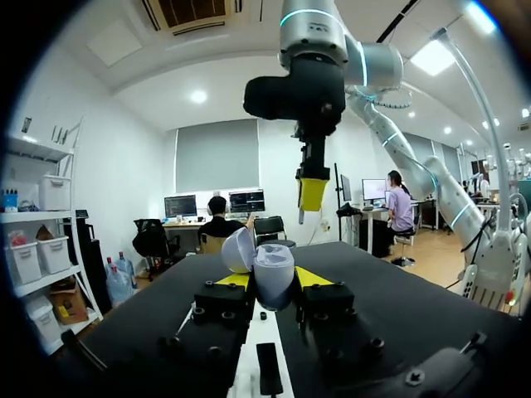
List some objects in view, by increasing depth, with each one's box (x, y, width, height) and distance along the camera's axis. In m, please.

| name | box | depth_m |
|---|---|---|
| black office chair | [391, 215, 28, 52] | 1.620 |
| black office chair | [132, 219, 48, 62] | 1.637 |
| black office chair | [254, 216, 42, 32] | 1.668 |
| computer monitor | [340, 175, 12, 26] | 2.312 |
| computer monitor | [362, 179, 24, 22] | 2.525 |
| computer monitor | [164, 195, 33, 23] | 2.568 |
| computer monitor | [229, 190, 37, 23] | 2.766 |

